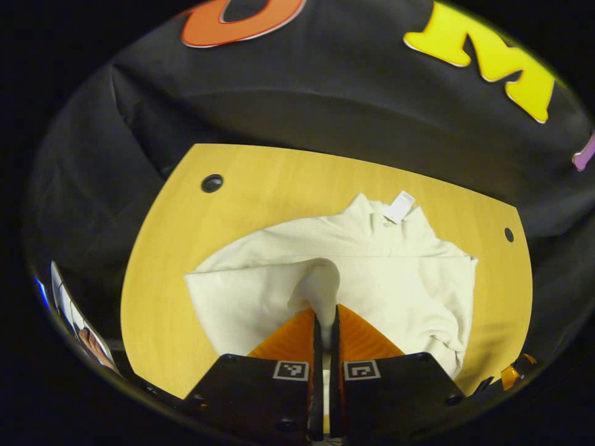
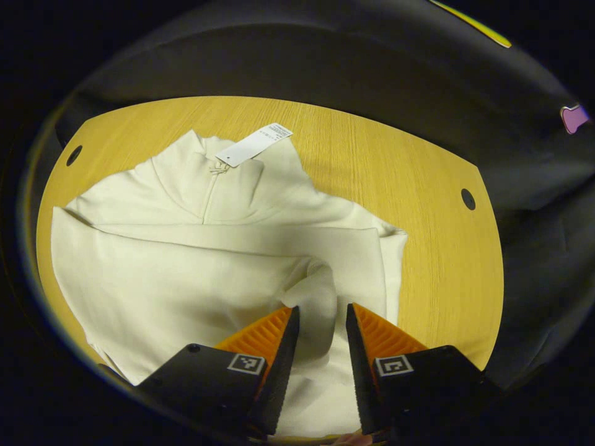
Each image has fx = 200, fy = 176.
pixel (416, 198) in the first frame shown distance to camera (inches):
15.9
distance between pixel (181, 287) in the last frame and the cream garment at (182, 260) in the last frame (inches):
1.3
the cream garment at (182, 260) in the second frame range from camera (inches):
7.5
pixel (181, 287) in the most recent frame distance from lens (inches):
6.9
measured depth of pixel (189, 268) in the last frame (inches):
7.3
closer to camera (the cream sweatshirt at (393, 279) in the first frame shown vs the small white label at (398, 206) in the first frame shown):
cream sweatshirt
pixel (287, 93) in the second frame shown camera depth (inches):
12.3
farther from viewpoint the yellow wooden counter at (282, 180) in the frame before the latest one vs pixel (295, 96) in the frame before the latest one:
yellow wooden counter at (282, 180) in the frame before the latest one
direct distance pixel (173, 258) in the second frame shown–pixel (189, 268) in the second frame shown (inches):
1.0
